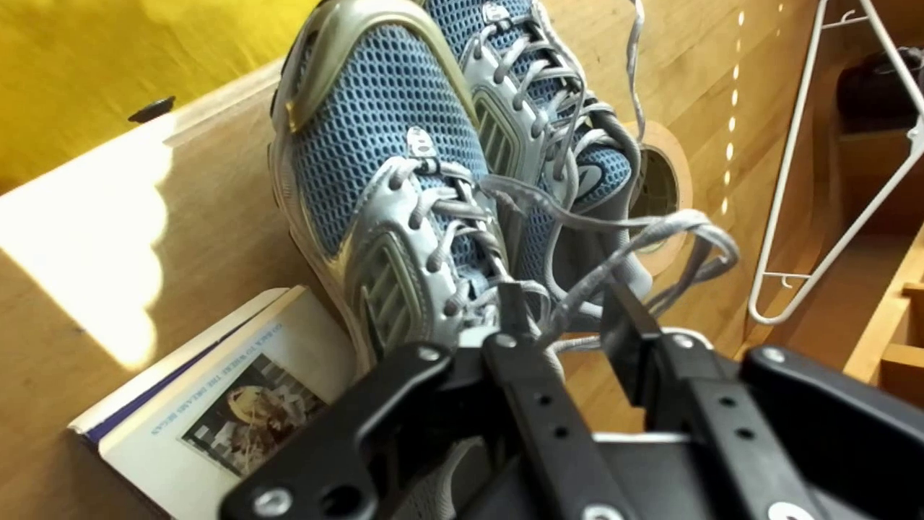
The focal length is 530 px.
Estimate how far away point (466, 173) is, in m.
0.225
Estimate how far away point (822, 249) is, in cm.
66.1
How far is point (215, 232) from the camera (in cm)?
27.1
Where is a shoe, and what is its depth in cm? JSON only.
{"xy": [377, 157], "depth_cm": 20.2}
